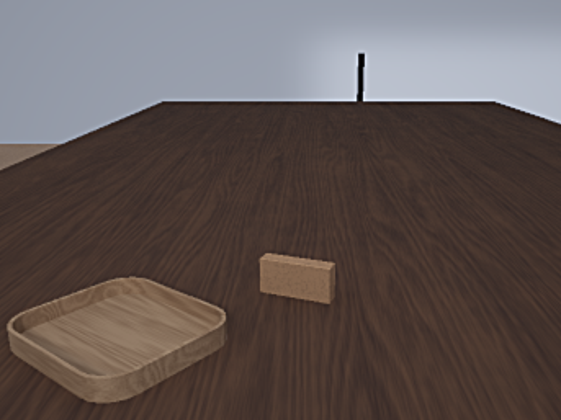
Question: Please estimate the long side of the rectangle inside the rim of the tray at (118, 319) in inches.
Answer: 4.2 inches

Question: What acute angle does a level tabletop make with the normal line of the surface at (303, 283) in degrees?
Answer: 0 degrees

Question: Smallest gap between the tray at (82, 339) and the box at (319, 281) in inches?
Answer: 2.2 inches

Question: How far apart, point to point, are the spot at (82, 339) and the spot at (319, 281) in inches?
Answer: 6.2 inches

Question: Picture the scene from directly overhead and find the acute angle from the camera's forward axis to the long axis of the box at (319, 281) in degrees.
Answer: 66 degrees

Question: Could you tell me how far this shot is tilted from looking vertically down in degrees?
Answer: 74 degrees

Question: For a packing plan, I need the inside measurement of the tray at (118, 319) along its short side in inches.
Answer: 3.7 inches

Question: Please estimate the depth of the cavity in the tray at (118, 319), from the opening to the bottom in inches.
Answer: 0.5 inches

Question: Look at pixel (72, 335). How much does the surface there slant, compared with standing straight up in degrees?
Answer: 90 degrees

